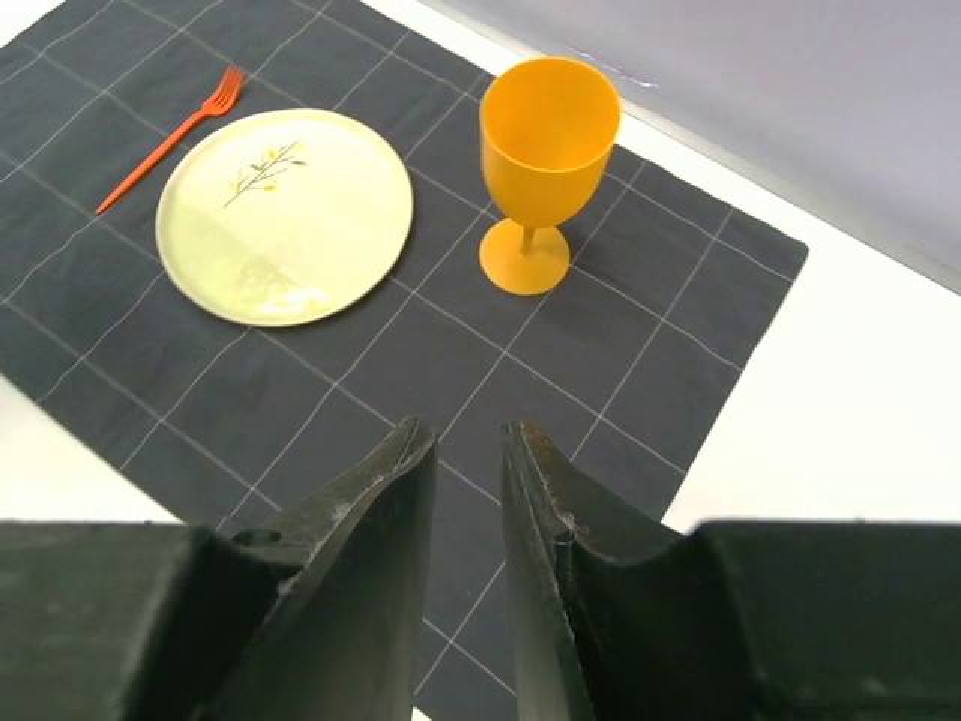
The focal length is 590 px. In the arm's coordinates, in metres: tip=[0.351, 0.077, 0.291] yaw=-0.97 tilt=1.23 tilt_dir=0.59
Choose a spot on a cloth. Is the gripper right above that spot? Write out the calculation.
Cloth: pixel (629, 346)
Where the gripper would land: (462, 524)
Error right in the picture ≈ 0.131 m
Error up in the picture ≈ 0.136 m
Picture right, in the arm's axes = (cos(yaw), sin(yaw)) = (cos(-0.97), sin(-0.97)) = (0.565, -0.825)
Picture up, in the arm's axes = (-sin(yaw), cos(yaw)) = (0.825, 0.565)
Move = error right * picture right + error up * picture up = 0.131 * (0.565, -0.825) + 0.136 * (0.825, 0.565) = (0.186, -0.031) m
Target = tip + move = (0.351, 0.077) + (0.186, -0.031) = (0.537, 0.046) m
Length of the move = sqrt(0.186^2 + (-0.031)^2) = 0.189 m
Lined up (within 0.02 m)? 0.189 >= 0.02, so no
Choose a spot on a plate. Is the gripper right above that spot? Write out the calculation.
Plate: pixel (287, 217)
Where the gripper would land: (462, 524)
Error right in the picture ≈ -0.149 m
Error up in the picture ≈ 0.246 m
Picture right, in the arm's axes = (cos(yaw), sin(yaw)) = (cos(-0.97), sin(-0.97)) = (0.565, -0.825)
Picture up, in the arm's axes = (-sin(yaw), cos(yaw)) = (0.825, 0.565)
Move = error right * picture right + error up * picture up = -0.149 * (0.565, -0.825) + 0.246 * (0.825, 0.565) = (0.119, 0.262) m
Target = tip + move = (0.351, 0.077) + (0.119, 0.262) = (0.470, 0.339) m
Length of the move = sqrt(0.119^2 + 0.262^2) = 0.288 m
Lined up (within 0.02 m)? 0.288 >= 0.02, so no
